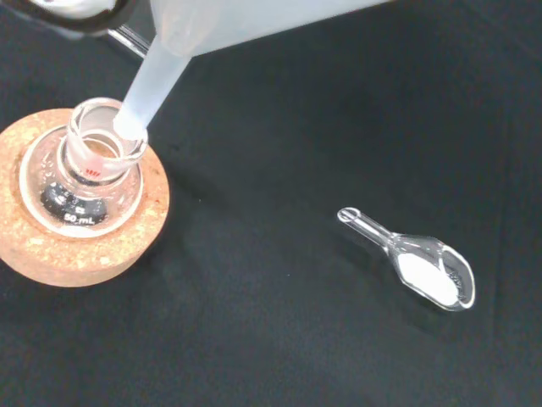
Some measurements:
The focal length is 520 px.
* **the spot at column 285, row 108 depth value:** 35 centimeters.
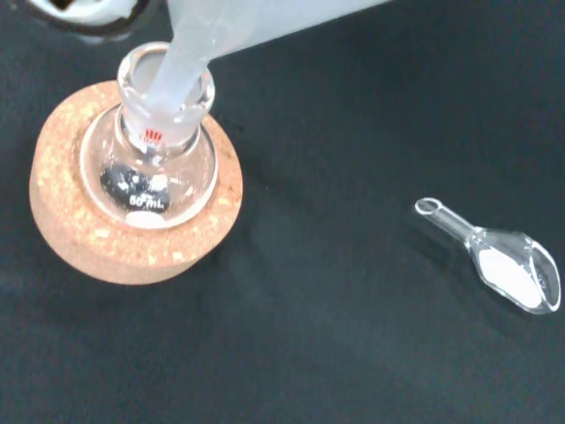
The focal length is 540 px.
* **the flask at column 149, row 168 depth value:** 19 centimeters.
